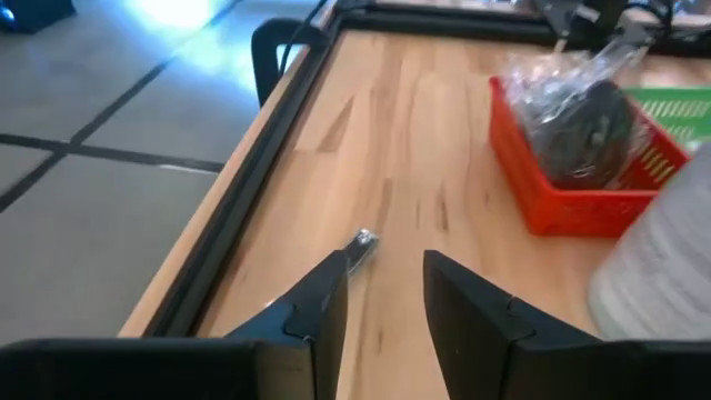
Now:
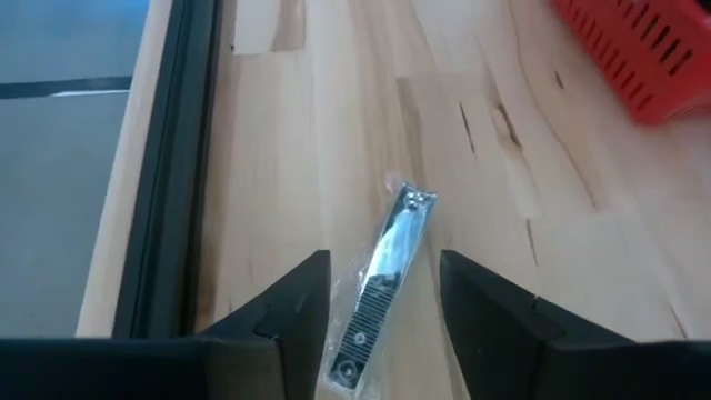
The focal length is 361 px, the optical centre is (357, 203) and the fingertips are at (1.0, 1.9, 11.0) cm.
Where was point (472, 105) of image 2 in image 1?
[426, 202]
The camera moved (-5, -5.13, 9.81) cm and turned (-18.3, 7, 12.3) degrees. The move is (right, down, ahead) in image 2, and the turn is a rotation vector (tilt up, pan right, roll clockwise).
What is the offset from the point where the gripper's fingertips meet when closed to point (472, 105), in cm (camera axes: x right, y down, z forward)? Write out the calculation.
Same point in image 1: (426, 202)
Lens distortion: small
Corrected for the turn = (426, 202) rotated by (18.3, -7, -12.3) degrees = (369, 73)
Parallax in x = 369 - 472 = -103 px
Pixels from centre = 369 - 357 = 12 px
Depth = (focal length * move right - pixels from centre * move ahead) / parallax = (361 * (-5) - 12 * 9.81) / (-103) = (-1805 - 117.72) / (-103) = -1922.72 / (-103) = 18.7 cm
Right of the camera = (x - centre x) * depth / focal length = (472 - 357) * 18.7 / 361 = 6.0 cm
Down from the camera = (y - centre y) * depth / focal length = (105 - 203) * 18.7 / 361 = -5.1 cm
From the fingertips = (right, down, depth) - fingertips = (6.0, -5.1, 18.7) - (1.0, 1.9, 11.0) = (5.0, -7.0, 7.7) cm
If I closed now, would that point be between the fingertips? no
